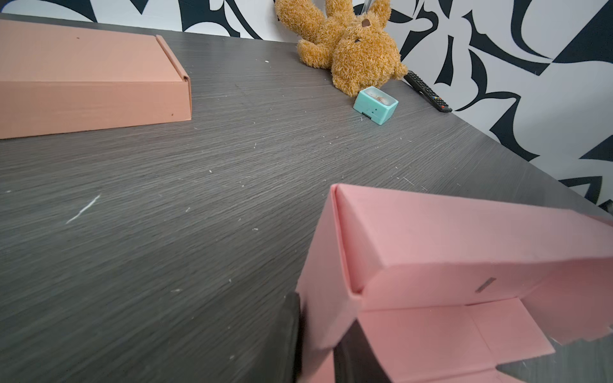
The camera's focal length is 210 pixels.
Which vertical line of a 3x3 composition grid lies closer to the orange box at x=81, y=78: left or right?
left
Turn this photo upside down. Is the gripper then to the left or right of the teddy bear?
right
